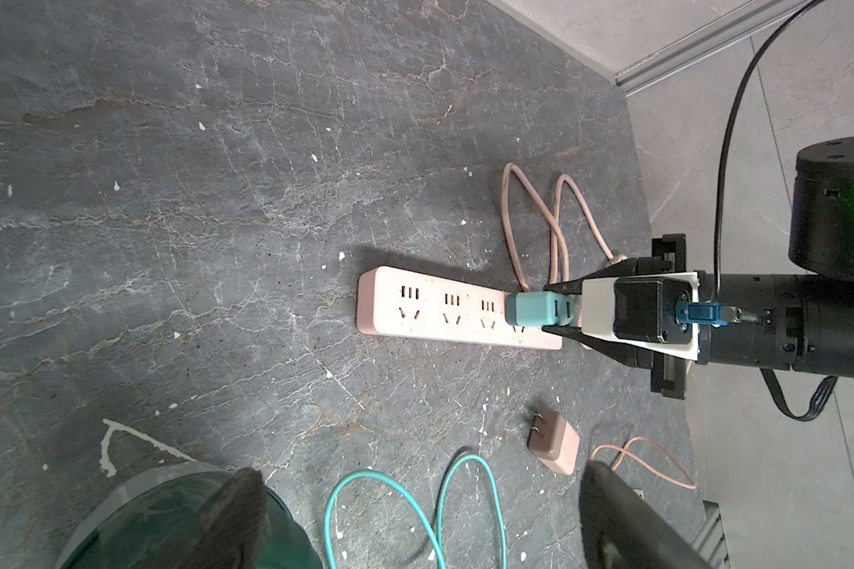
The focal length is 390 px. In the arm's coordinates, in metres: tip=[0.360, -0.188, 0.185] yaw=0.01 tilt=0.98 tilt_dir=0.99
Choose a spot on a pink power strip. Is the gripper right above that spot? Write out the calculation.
Pink power strip: at (413, 305)
Going straight down, the gripper lands at: (230, 437)
Error right in the picture ≈ 0.106 m
Error up in the picture ≈ 0.080 m
Picture right, in the arm's axes = (cos(yaw), sin(yaw)) = (cos(0.01), sin(0.01)) = (1.000, 0.010)
Picture up, in the arm's axes = (-sin(yaw), cos(yaw)) = (-0.010, 1.000)
Move = error right × picture right + error up × picture up = 0.106 × (1.000, 0.010) + 0.080 × (-0.010, 1.000) = (0.105, 0.081) m
Target = tip + move = (0.360, -0.188) + (0.105, 0.081) = (0.465, -0.107) m
Length of the move = √(0.105² + 0.081²) = 0.133 m
Lined up (within 0.02 m)? 0.133 ≥ 0.02, so no
